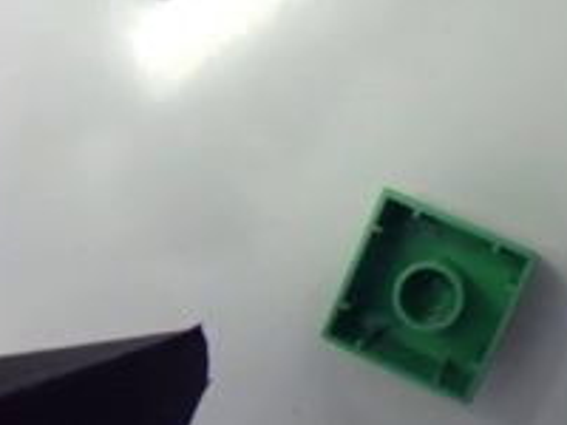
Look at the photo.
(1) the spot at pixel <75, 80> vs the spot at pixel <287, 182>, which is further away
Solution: spot at pixel <75, 80>
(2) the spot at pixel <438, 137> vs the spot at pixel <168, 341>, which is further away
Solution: spot at pixel <438, 137>
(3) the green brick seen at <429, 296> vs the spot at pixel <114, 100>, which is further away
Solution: spot at pixel <114, 100>
